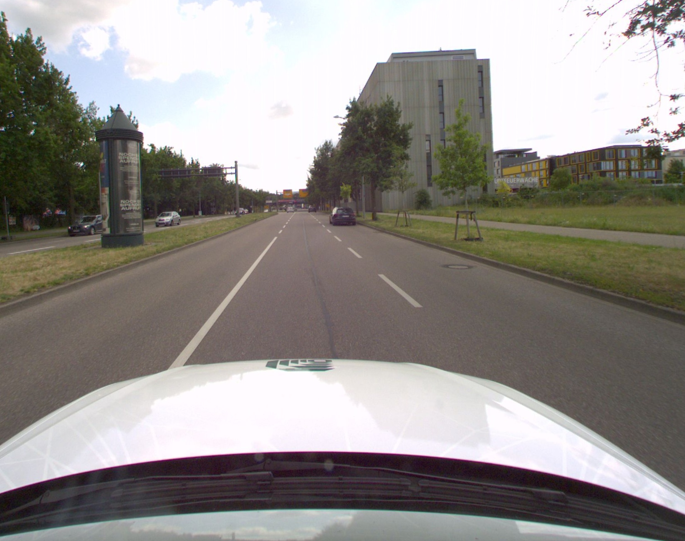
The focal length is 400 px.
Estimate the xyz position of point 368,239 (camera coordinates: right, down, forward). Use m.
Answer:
(1.05, -1.42, 18.44)

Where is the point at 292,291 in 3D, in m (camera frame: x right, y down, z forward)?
(-0.94, 0.35, 7.31)

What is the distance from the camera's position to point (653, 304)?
6217 millimetres

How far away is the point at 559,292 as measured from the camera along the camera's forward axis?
292 inches

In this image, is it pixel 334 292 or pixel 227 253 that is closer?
pixel 334 292

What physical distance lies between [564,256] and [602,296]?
4394 mm

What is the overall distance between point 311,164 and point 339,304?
68452 mm

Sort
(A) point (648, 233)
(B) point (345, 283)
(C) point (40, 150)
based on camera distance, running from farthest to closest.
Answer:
(C) point (40, 150), (A) point (648, 233), (B) point (345, 283)

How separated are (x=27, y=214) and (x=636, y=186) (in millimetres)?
70840

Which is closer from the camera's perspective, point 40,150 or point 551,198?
point 40,150

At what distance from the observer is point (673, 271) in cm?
861

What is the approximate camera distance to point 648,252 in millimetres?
11192

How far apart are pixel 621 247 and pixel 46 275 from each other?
1446 cm

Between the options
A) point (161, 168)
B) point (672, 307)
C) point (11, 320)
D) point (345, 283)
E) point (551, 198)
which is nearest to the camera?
point (11, 320)

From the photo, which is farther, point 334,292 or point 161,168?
point 161,168

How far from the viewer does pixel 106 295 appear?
22.1ft

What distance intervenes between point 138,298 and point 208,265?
3.99 metres

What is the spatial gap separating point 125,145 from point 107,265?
22.5 ft

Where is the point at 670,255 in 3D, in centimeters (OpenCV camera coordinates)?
(762, -45, 1066)

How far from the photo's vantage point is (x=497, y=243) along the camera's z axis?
47.9 ft

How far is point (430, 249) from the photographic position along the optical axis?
1423cm

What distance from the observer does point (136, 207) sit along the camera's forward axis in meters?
14.3

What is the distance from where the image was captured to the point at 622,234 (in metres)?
15.7
